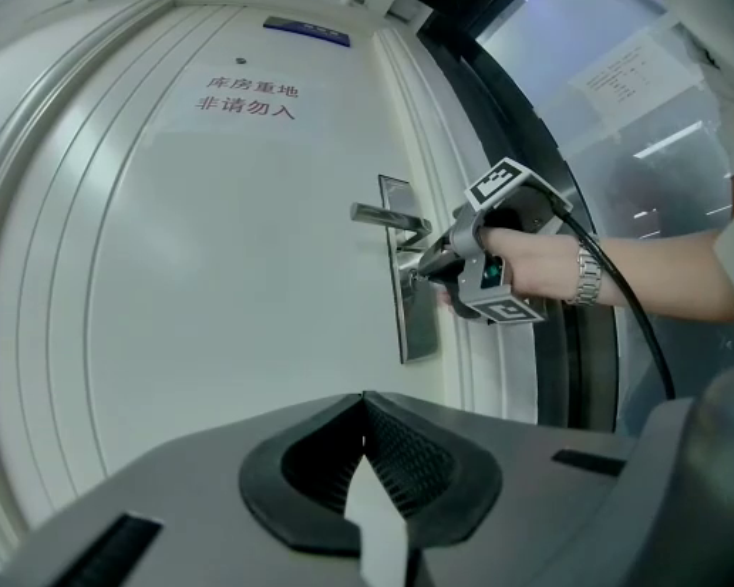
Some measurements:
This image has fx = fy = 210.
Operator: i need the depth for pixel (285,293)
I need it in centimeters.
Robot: Approx. 26.4 centimeters.
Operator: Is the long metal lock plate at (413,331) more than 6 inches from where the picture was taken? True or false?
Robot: True.
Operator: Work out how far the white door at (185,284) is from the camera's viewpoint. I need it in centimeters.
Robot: Approx. 21.2 centimeters.
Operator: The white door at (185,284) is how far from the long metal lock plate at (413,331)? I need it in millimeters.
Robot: Approx. 323 millimeters.
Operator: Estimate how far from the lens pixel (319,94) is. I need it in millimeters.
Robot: Approx. 355 millimeters.
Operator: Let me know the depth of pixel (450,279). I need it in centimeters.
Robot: Approx. 25.7 centimeters.
